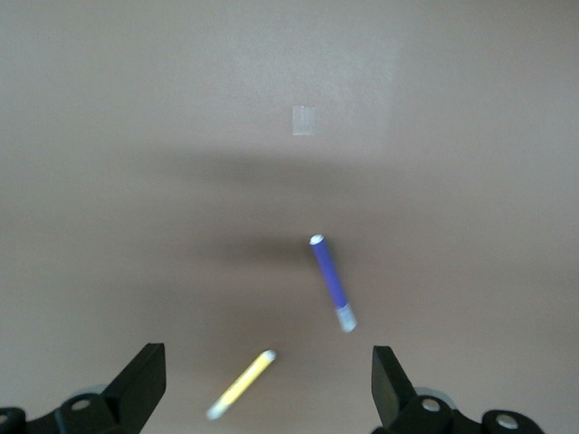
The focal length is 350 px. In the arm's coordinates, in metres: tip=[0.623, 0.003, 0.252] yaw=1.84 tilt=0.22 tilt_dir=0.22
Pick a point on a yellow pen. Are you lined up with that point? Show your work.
Yellow pen: at (266, 357)
Spot straight below the gripper: (285, 207)
Gap right in the picture ≈ -0.030 m
Gap up in the picture ≈ -0.199 m
Picture right, in the arm's axes = (cos(yaw), sin(yaw)) = (cos(1.84), sin(1.84)) = (-0.266, 0.964)
Picture up, in the arm's axes = (-sin(yaw), cos(yaw)) = (-0.964, -0.266)
Move = gap right * picture right + gap up * picture up = -0.030 * (-0.266, 0.964) + (-0.199) * (-0.964, -0.266) = (0.200, 0.024) m
Target = tip + move = (0.623, 0.003) + (0.200, 0.024) = (0.823, 0.027) m
Distance to move = sqrt(0.200^2 + 0.024^2) = 0.201 m
Lined up (within 0.02 m)? 0.201 >= 0.02, so no
